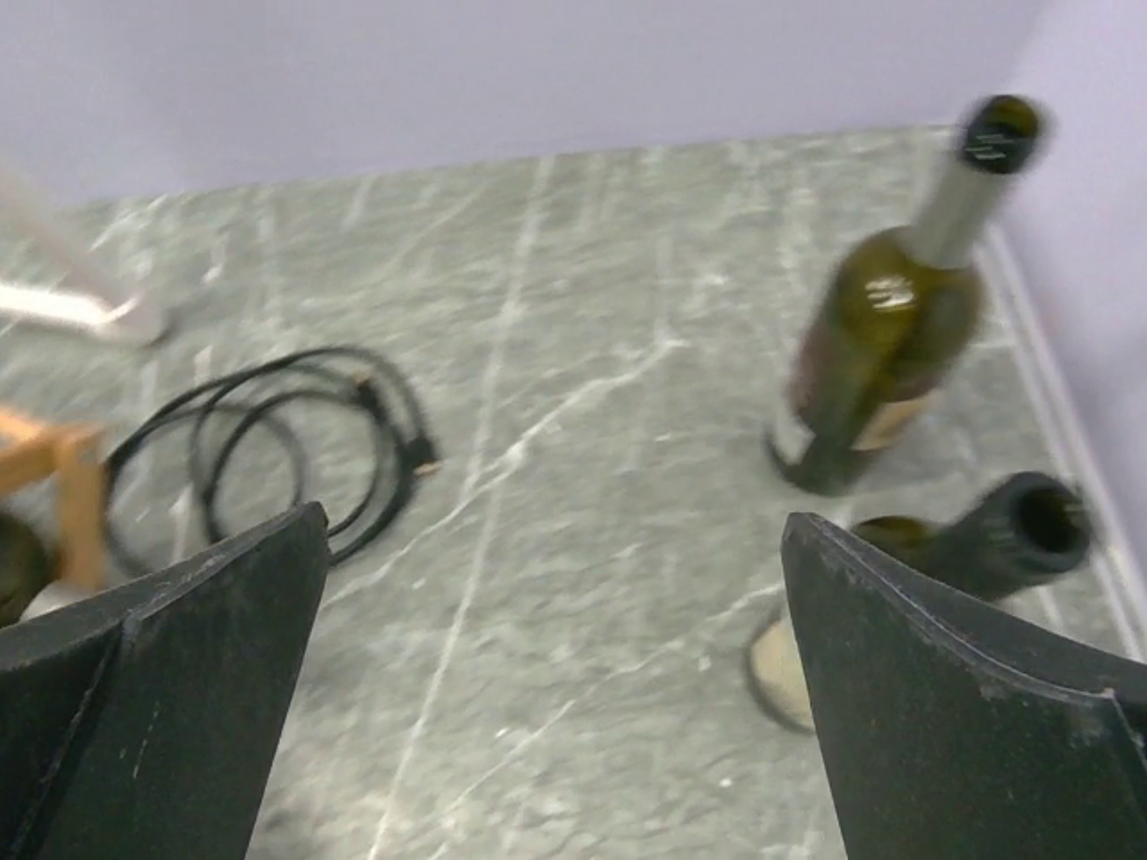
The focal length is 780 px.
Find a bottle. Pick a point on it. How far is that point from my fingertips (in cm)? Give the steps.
Where the fingertips would meet: at (550, 524), depth ≈ 14.9 cm
Bottle: at (896, 318), depth ≈ 35.0 cm
Forward = object depth − fingertip depth = 35.0 − 14.9 = 20.1 cm
Right of the fingertips ≈ 14.9 cm
Down from the fingertips ≈ -6.8 cm
Straight-line distance = √(forward² + right² + down²) = √(20.1² + 14.9² + (-6.8)²) = 25.9 cm
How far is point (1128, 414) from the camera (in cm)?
52.9
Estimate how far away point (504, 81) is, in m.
0.588
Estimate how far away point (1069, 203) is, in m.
0.570
